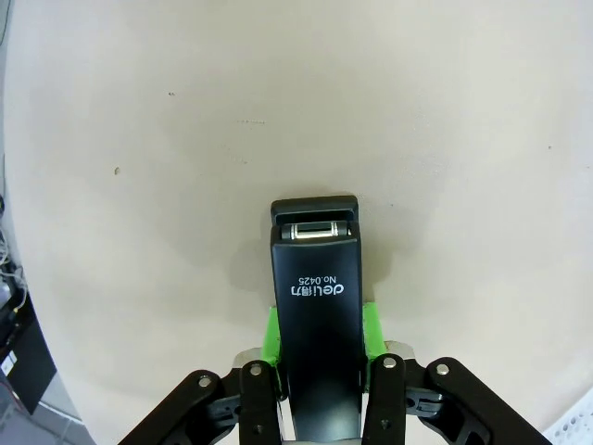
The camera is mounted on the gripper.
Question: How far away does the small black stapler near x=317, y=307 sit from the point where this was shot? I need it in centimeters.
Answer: 11.0 centimeters.

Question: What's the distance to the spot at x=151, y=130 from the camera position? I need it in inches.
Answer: 4.7 inches.

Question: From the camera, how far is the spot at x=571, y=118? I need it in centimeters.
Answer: 10.7 centimeters.

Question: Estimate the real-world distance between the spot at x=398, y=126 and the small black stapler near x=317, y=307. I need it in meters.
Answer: 0.072 meters.

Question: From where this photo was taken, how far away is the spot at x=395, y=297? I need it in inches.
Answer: 6.2 inches.

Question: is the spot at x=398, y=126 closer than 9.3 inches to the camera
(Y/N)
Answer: Y.

